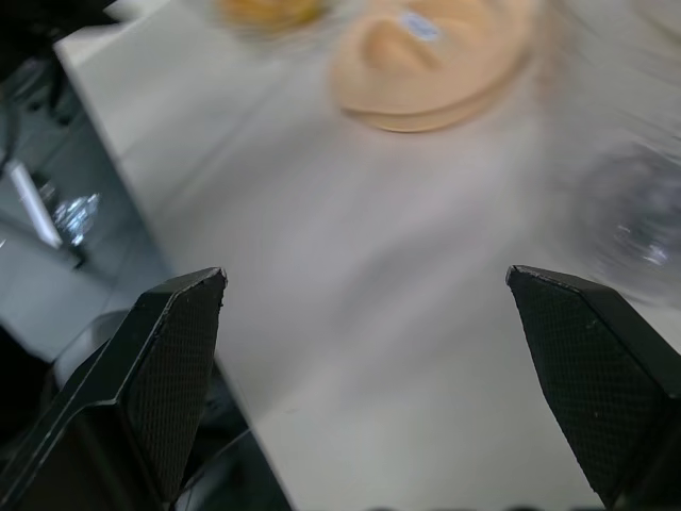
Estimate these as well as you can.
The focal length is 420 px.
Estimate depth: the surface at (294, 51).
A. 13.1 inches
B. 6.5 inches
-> A
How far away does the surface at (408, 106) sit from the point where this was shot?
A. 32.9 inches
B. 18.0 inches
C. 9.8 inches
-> C
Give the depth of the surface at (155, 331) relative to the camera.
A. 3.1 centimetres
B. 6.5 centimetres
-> B
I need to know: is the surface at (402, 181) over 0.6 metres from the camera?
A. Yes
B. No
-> B
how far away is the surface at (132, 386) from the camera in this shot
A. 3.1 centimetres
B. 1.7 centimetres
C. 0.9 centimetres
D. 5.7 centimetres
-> D
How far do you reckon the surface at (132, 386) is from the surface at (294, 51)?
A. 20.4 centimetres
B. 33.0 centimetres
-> B
